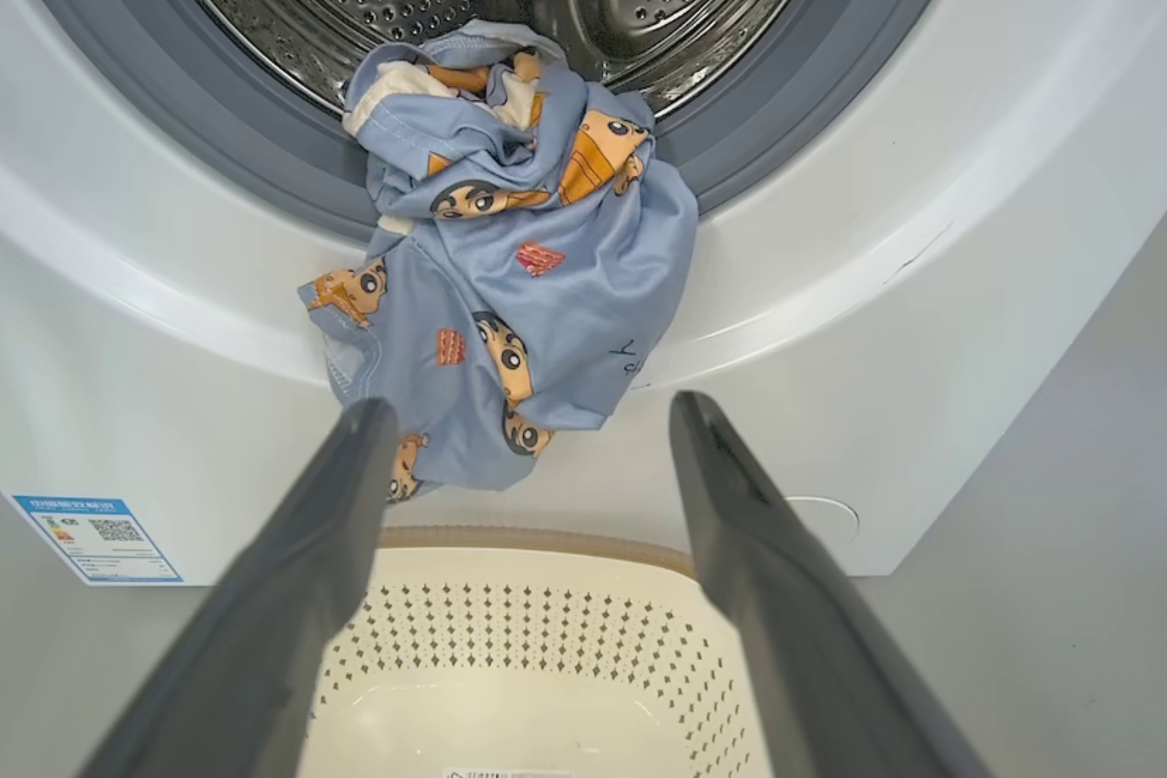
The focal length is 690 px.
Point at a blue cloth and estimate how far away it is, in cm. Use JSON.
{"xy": [501, 315], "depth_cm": 26.7}
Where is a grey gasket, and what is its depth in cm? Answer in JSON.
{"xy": [262, 136], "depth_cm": 27.2}
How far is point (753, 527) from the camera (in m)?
0.08
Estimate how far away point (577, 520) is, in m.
0.43
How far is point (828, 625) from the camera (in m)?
0.07
